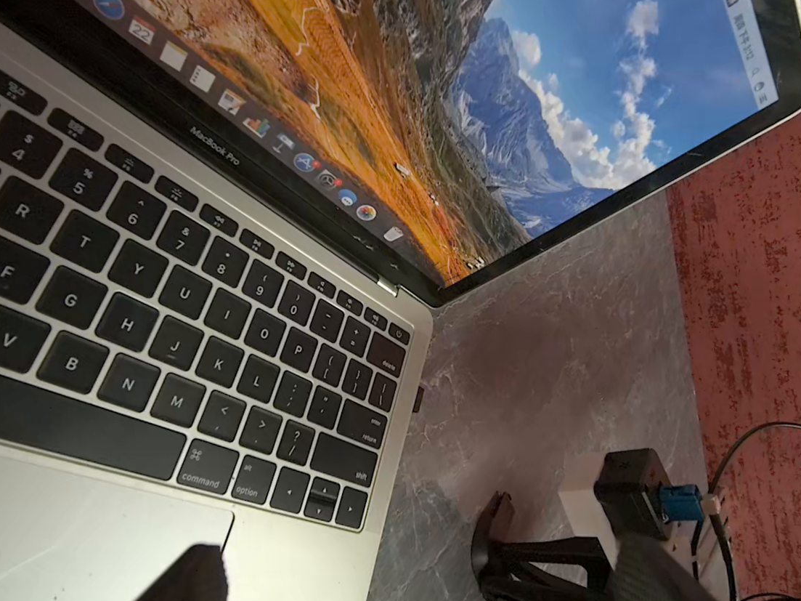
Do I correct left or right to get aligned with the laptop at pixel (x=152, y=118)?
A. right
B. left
B. left
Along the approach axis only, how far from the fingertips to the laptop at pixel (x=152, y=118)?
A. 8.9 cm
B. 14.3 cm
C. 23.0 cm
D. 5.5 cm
B. 14.3 cm
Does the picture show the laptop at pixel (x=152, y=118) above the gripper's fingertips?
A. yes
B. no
A. yes
